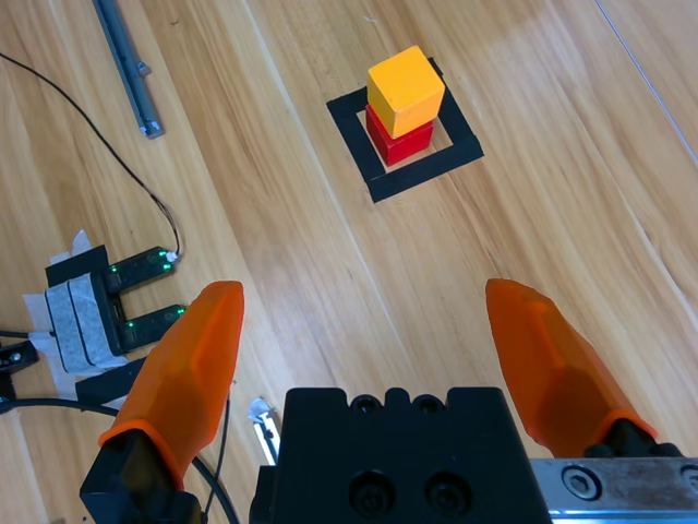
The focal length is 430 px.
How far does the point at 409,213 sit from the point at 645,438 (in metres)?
0.285

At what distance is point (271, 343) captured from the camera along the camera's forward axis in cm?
35.0

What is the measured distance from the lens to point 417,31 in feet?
1.255

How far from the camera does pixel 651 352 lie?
0.332 m

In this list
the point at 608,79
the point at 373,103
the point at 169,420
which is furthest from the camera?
the point at 608,79

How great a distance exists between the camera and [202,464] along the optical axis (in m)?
0.336

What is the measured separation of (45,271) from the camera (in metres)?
0.369

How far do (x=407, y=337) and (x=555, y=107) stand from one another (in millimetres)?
235

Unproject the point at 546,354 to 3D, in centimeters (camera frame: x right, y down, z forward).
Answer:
(5.0, 2.1, 10.7)

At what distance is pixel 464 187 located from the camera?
1.179 feet

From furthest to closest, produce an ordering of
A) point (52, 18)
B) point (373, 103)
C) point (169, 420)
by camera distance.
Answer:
point (52, 18) → point (373, 103) → point (169, 420)

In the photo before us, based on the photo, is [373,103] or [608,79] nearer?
[373,103]

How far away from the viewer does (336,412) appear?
0.256ft

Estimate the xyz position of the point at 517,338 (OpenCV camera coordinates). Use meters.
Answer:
(0.049, 0.020, 0.124)

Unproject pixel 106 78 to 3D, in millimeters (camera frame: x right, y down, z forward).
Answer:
(-225, -179, 393)

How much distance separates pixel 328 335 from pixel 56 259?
0.249 m

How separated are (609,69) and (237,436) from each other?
441mm

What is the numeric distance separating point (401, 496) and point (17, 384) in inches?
16.32

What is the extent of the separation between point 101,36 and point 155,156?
0.135 meters

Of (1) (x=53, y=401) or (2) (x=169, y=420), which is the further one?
(1) (x=53, y=401)

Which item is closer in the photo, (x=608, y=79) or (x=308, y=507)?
(x=308, y=507)

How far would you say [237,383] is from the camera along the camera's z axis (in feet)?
1.138

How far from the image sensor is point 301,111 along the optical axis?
0.378m
